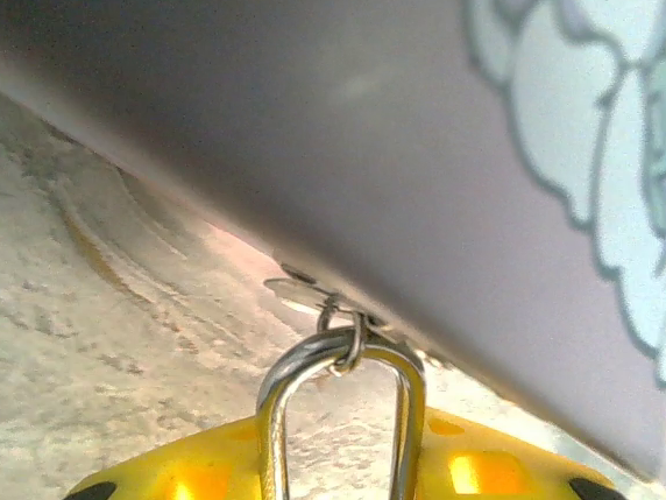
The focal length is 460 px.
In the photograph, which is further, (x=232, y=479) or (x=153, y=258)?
(x=153, y=258)

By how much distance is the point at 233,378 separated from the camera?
0.103m

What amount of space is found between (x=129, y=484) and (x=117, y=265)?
1.50 inches

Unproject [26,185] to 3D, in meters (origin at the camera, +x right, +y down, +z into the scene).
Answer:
(-0.049, -0.010, 0.072)

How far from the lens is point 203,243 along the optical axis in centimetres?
9.1

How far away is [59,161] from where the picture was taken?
0.074m

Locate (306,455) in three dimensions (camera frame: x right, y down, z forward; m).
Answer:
(-0.007, 0.055, 0.122)

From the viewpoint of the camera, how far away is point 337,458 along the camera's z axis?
0.426 ft

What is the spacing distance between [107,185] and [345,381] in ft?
0.257

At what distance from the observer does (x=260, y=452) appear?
67mm

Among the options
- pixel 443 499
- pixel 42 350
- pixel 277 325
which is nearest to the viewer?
pixel 443 499

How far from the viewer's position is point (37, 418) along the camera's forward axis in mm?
81

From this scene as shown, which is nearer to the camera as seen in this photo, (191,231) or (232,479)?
(232,479)

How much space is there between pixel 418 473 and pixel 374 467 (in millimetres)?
84

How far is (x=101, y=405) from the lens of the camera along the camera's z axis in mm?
87

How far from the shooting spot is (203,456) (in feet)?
0.229

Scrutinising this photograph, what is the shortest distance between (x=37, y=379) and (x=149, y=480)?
0.034 metres
